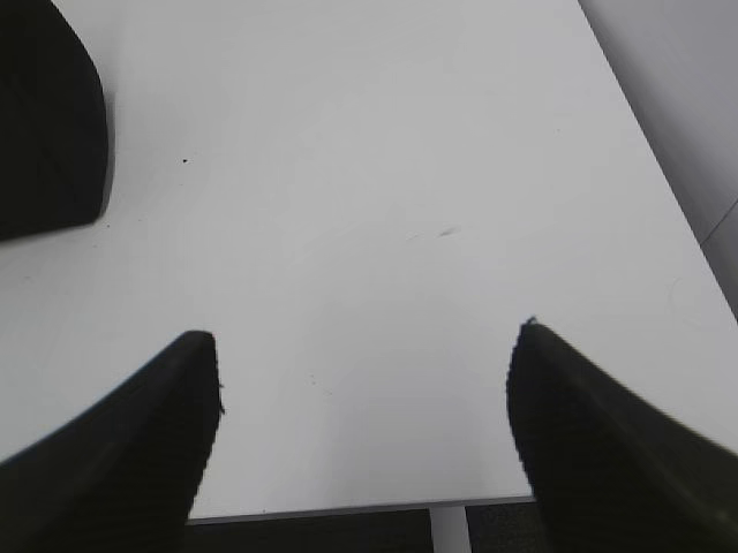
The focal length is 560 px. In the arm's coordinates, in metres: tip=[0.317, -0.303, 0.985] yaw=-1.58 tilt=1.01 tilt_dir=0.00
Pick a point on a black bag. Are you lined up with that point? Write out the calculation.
Black bag: pixel (52, 103)
Where the gripper would land if lowered straight down: (368, 526)
Offset right in the picture ≈ -0.191 m
Offset up in the picture ≈ 0.233 m
Picture right, in the arm's axes = (cos(yaw), sin(yaw)) = (cos(-1.58), sin(-1.58)) = (-0.009, -1.000)
Picture up, in the arm's axes = (-sin(yaw), cos(yaw)) = (1.000, -0.009)
Move = offset right × picture right + offset up × picture up = -0.191 × (-0.009, -1.000) + 0.233 × (1.000, -0.009) = (0.235, 0.189) m
Goal = tip + move = (0.317, -0.303) + (0.235, 0.189) = (0.552, -0.114) m
Length of the move = √(0.235² + 0.189²) = 0.302 m
Lined up (within 0.02 m)? 0.302 ≥ 0.02, so no
